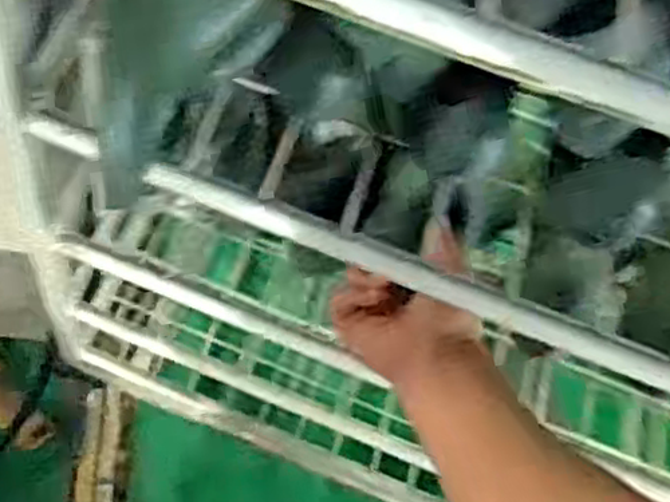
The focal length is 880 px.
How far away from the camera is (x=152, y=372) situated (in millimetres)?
1182

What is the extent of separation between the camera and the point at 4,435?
4.291 feet

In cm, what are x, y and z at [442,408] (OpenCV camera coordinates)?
(5.8, 9.4, 55.7)

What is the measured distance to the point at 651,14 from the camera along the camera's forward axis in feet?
1.491

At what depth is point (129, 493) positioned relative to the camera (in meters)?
1.362

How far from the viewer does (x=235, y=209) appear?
542 mm

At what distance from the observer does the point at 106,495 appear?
1.351 metres

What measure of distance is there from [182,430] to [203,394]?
196 millimetres

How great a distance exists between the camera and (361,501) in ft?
4.308

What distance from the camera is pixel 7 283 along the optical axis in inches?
51.44

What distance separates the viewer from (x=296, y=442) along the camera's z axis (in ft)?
4.044

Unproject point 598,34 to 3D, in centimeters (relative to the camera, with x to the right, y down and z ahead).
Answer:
(12.3, -10.7, 46.9)

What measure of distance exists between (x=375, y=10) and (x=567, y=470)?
0.908 ft

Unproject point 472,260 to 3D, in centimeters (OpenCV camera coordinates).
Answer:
(10.2, 0.7, 75.7)
